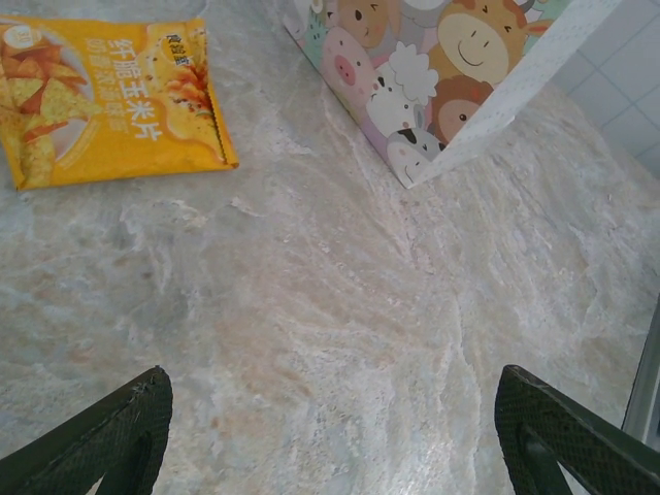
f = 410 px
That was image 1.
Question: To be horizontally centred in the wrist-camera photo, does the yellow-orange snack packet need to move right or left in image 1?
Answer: right

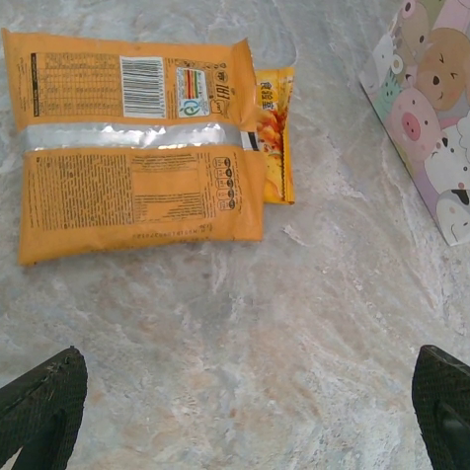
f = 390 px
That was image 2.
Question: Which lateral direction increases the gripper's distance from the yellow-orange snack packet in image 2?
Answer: right

